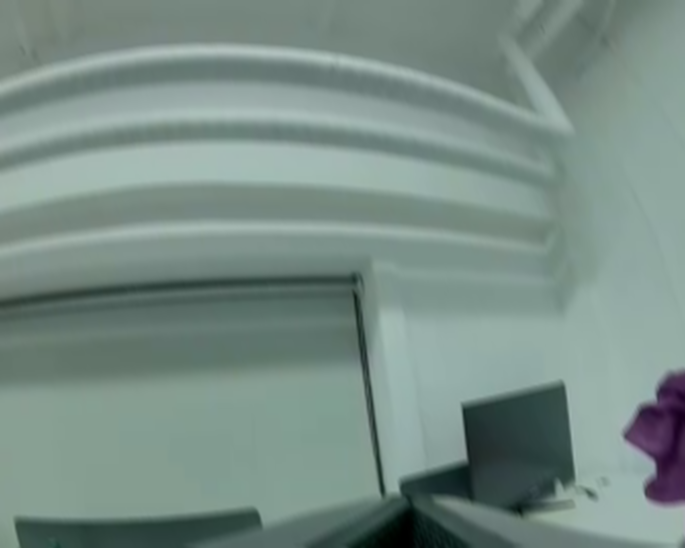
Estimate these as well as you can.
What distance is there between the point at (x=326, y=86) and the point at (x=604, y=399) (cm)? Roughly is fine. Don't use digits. one hundred sixty-five centimetres
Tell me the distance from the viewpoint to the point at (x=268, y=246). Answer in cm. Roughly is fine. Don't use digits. one hundred thirteen centimetres
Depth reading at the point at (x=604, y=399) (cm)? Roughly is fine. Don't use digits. one hundred two centimetres
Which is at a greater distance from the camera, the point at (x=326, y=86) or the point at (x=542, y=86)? the point at (x=542, y=86)
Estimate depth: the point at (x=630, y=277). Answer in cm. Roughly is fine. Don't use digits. one hundred two centimetres
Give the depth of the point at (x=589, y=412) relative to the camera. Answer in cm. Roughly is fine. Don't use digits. one hundred seven centimetres
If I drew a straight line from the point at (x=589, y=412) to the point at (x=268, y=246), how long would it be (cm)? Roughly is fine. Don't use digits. one hundred sixty-one centimetres
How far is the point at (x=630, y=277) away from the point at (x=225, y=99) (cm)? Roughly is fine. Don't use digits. one hundred ninety-six centimetres
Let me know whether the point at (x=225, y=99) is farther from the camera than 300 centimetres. no
